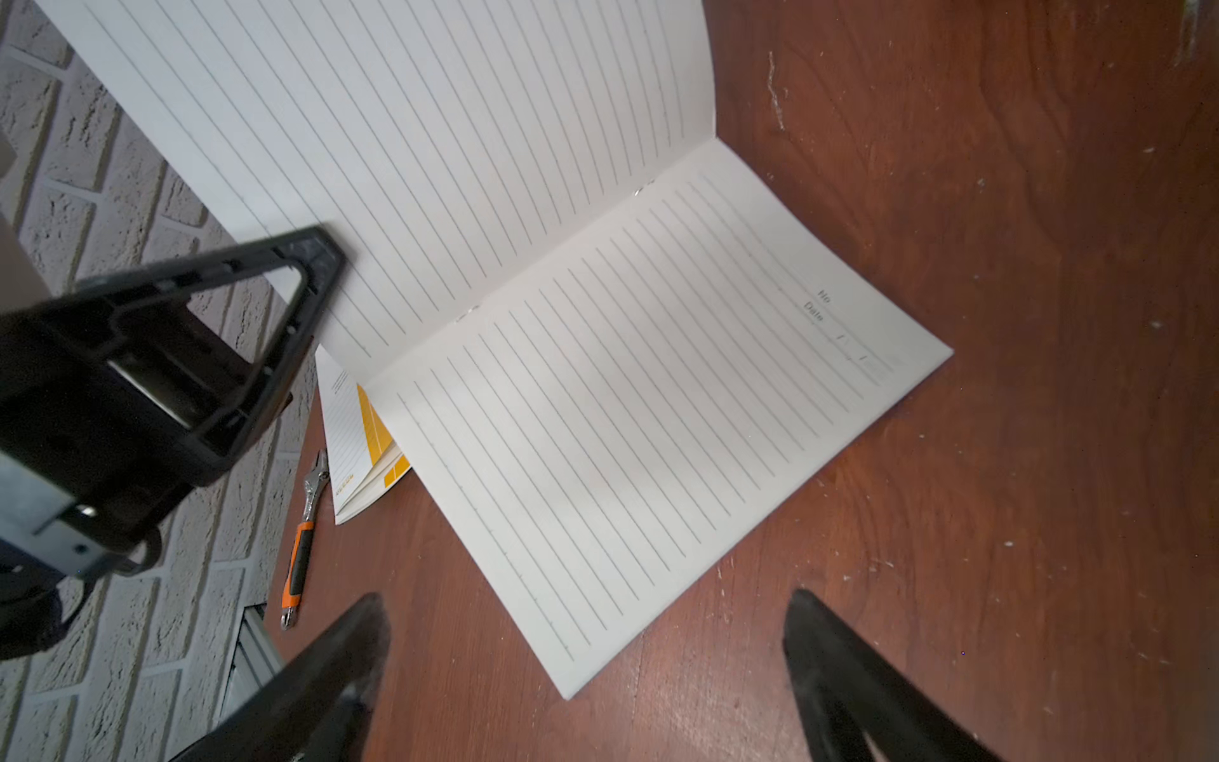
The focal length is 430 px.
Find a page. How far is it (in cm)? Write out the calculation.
Pixel: (645, 390)
Edge pixels: (465, 543), (809, 233)
Size in pixels = √((809 − 465)² + (543 − 233)²) = 463 px
Physical size ≈ 21.5 cm
Depth = focal length × physical size / size in pixels = 430 × 21.5 / 463 = 20.0 cm
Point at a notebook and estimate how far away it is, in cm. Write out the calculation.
Pixel: (616, 350)
Edge pixels: (320, 336), (708, 43)
Size in pixels = √((708 − 320)² + (336 − 43)²) = 486 px
Physical size ≈ 21.2 cm
Depth = focal length × physical size / size in pixels = 430 × 21.2 / 486 = 18.8 cm
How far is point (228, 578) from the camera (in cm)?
59.2
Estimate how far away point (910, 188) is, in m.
0.188
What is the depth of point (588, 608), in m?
0.183
